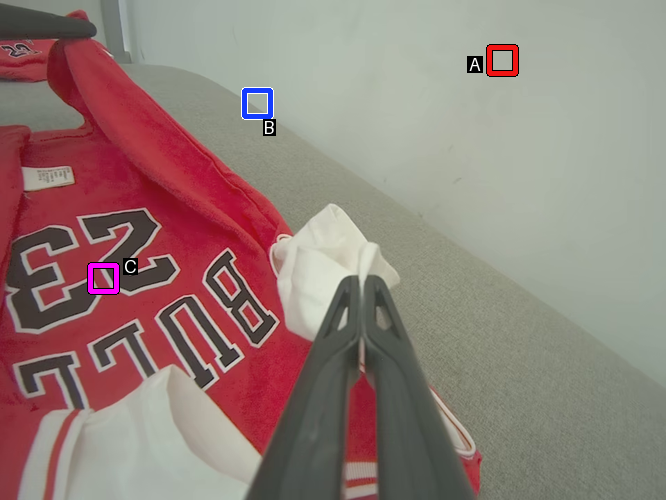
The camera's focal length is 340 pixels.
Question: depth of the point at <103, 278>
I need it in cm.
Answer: 21.5 centimeters

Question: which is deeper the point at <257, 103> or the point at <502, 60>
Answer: the point at <257, 103>

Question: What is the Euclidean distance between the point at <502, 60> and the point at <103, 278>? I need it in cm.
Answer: 46.7 centimeters

